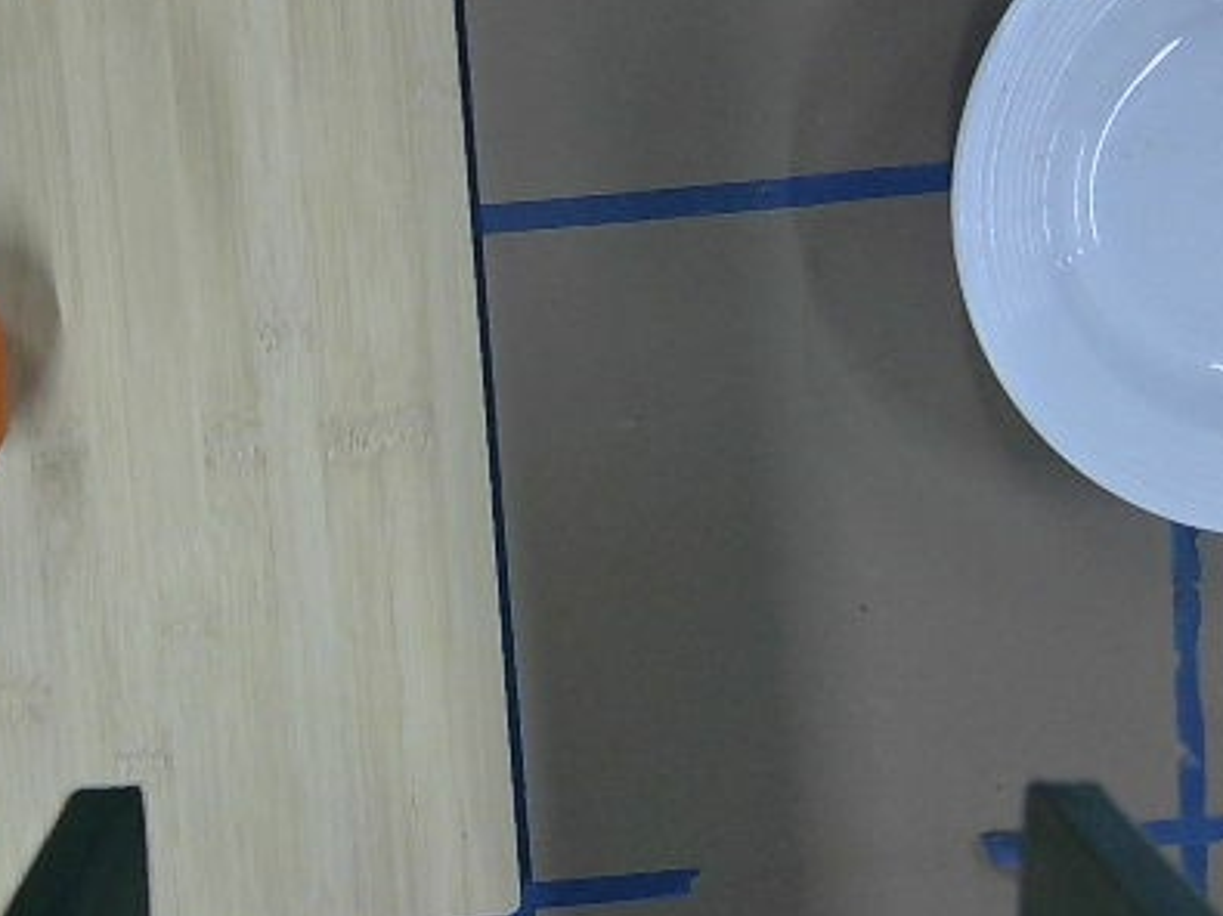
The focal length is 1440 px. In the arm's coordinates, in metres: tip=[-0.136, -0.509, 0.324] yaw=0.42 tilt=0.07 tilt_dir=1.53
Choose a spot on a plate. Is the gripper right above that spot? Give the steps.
Plate: pixel (1199, 181)
Where the gripper would land: (476, 432)
Offset right in the image: about 0.246 m
Offset up in the image: about 0.080 m
Image right, in the arm's axes = (cos(yaw), sin(yaw)) = (cos(0.42), sin(0.42)) = (0.913, 0.408)
Image up, in the arm's axes = (-sin(yaw), cos(yaw)) = (-0.408, 0.913)
Move = offset right * image right + offset up * image up = 0.246 * (0.913, 0.408) + 0.080 * (-0.408, 0.913) = (0.192, 0.173) m
New position = tip + move = (-0.136, -0.509) + (0.192, 0.173) = (0.056, -0.336) m
Distance to move = sqrt(0.192^2 + 0.173^2) = 0.258 m
Lined up (within 0.02 m)? 0.258 >= 0.02, so no
